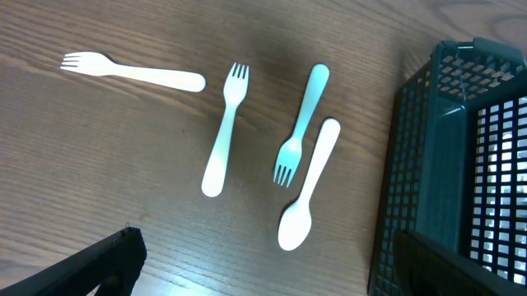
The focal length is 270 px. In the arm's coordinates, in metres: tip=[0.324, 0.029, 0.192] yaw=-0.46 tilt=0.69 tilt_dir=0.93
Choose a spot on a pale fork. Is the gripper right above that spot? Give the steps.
Pale fork: pixel (236, 82)
Where the gripper would land: (236, 218)
Gap right in the image ≈ -0.006 m
Gap up in the image ≈ 0.156 m
Image right, in the arm's axes = (cos(yaw), sin(yaw)) = (cos(-0.46), sin(-0.46)) = (0.896, -0.444)
Image up, in the arm's axes = (-sin(yaw), cos(yaw)) = (0.444, 0.896)
Move = gap right * image right + gap up * image up = -0.006 * (0.896, -0.444) + 0.156 * (0.444, 0.896) = (0.064, 0.142) m
Target = tip + move = (0.324, 0.029) + (0.064, 0.142) = (0.388, 0.171) m
Distance to move = sqrt(0.064^2 + 0.142^2) = 0.156 m
Lined up (within 0.02 m)? 0.156 >= 0.02, so no
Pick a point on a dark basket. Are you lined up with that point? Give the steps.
Dark basket: pixel (454, 190)
Where the gripper would land: (236, 218)
Gap right in the image ≈ 0.266 m
Gap up in the image ≈ 0.035 m
Image right, in the arm's axes = (cos(yaw), sin(yaw)) = (cos(-0.46), sin(-0.46)) = (0.896, -0.444)
Image up, in the arm's axes = (-sin(yaw), cos(yaw)) = (0.444, 0.896)
Move = gap right * image right + gap up * image up = 0.266 * (0.896, -0.444) + 0.035 * (0.444, 0.896) = (0.254, -0.087) m
Target = tip + move = (0.324, 0.029) + (0.254, -0.087) = (0.578, -0.058) m
Distance to move = sqrt(0.254^2 + (-0.087)^2) = 0.268 m
Lined up (within 0.02 m)? 0.268 >= 0.02, so no
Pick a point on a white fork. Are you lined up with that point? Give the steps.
White fork: pixel (88, 62)
Where the gripper would land: (236, 218)
Gap right in the image ≈ -0.172 m
Gap up in the image ≈ 0.168 m
Image right, in the arm's axes = (cos(yaw), sin(yaw)) = (cos(-0.46), sin(-0.46)) = (0.896, -0.444)
Image up, in the arm's axes = (-sin(yaw), cos(yaw)) = (0.444, 0.896)
Move = gap right * image right + gap up * image up = -0.172 * (0.896, -0.444) + 0.168 * (0.444, 0.896) = (-0.080, 0.227) m
Target = tip + move = (0.324, 0.029) + (-0.080, 0.227) = (0.244, 0.256) m
Distance to move = sqrt((-0.080)^2 + 0.227^2) = 0.241 m
Lined up (within 0.02 m)? 0.241 >= 0.02, so no
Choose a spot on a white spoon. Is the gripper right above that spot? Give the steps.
White spoon: pixel (295, 221)
Where the gripper would land: (236, 218)
Gap right in the image ≈ 0.063 m
Gap up in the image ≈ -0.002 m
Image right, in the arm's axes = (cos(yaw), sin(yaw)) = (cos(-0.46), sin(-0.46)) = (0.896, -0.444)
Image up, in the arm's axes = (-sin(yaw), cos(yaw)) = (0.444, 0.896)
Move = gap right * image right + gap up * image up = 0.063 * (0.896, -0.444) + (-0.002) * (0.444, 0.896) = (0.056, -0.030) m
Target = tip + move = (0.324, 0.029) + (0.056, -0.030) = (0.380, -0.001) m
Distance to move = sqrt(0.056^2 + (-0.030)^2) = 0.064 m
Lined up (within 0.02 m)? 0.064 >= 0.02, so no
